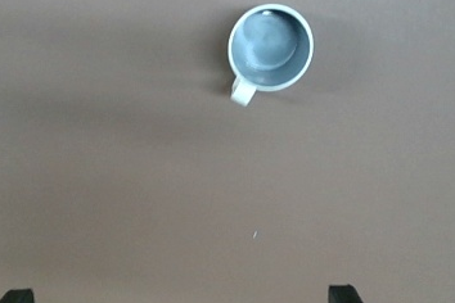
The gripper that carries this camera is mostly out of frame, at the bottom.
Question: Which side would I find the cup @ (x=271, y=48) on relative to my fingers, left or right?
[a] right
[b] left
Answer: a

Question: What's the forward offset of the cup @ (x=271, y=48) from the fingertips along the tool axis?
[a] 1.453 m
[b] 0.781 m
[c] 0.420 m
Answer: c

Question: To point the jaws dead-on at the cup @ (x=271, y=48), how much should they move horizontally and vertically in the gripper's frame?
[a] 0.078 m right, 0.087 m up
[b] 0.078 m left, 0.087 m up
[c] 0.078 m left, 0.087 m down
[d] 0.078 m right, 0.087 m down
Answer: a

